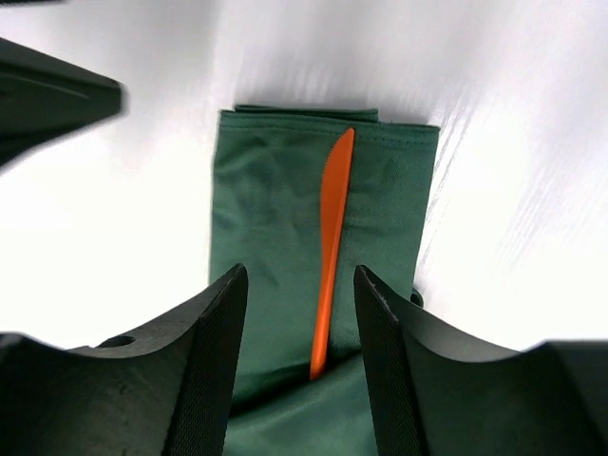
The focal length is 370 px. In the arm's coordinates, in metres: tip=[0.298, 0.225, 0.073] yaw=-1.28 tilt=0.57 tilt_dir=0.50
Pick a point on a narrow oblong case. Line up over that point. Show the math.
Narrow oblong case: pixel (271, 228)
Going straight down, the gripper lands at: (309, 240)
Offset right in the picture ≈ -0.019 m
Offset up in the picture ≈ 0.005 m
Picture right, in the arm's axes = (cos(yaw), sin(yaw)) = (cos(-1.28), sin(-1.28)) = (0.287, -0.958)
Picture up, in the arm's axes = (-sin(yaw), cos(yaw)) = (0.958, 0.287)
Move = offset right · picture right + offset up · picture up = -0.019 · (0.287, -0.958) + 0.005 · (0.958, 0.287) = (-0.001, 0.020) m
Target = tip + move = (0.298, 0.225) + (-0.001, 0.020) = (0.297, 0.245) m
Distance to move = √((-0.001)² + 0.020²) = 0.02002 m
Already lined up (within 0.02 m)? 0.02002 ≥ 0.02, so no
